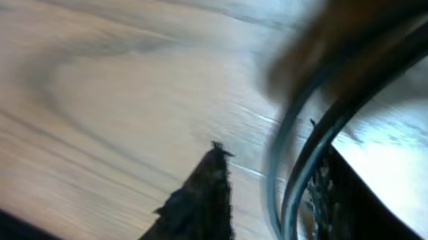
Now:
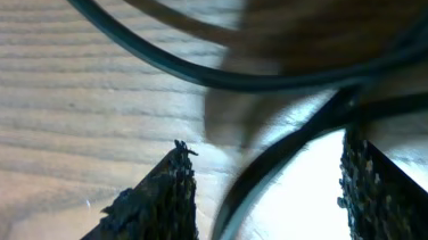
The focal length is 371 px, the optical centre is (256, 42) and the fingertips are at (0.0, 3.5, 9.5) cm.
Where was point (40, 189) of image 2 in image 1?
[84, 30]
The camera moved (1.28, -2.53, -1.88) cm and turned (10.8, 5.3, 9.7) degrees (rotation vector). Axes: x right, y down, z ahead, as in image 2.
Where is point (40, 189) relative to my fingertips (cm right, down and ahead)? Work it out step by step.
Same point in image 1: (84, 30)
Lens distortion: small
Without the rotation = (84, 30) rotated by (-10.8, -5.3, -9.7) degrees = (43, 136)
Parallax in y = 136 - 189 = -53 px
Pixels from centre = 136 - 42 = 94 px
Depth = (focal length * move down - pixels from centre * move ahead) / parallax = (371 * (-2.53) - 94 * (-1.88)) / (-53) = (-938.63 - (-176.72)) / (-53) = -761.91 / (-53) = 14.4 cm
Right of the camera = (x - centre x) * depth / focal length = (40 - 256) * 14.4 / 371 = -8.4 cm
Down from the camera = (y - centre y) * depth / focal length = (189 - 42) * 14.4 / 371 = 5.7 cm
Offset = (right, down, depth) - fingertips = (-8.4, 5.7, 14.4) - (0.0, 3.5, 9.5) = (-8.4, 2.2, 4.9) cm
Would closing now pinch that exact spot? no
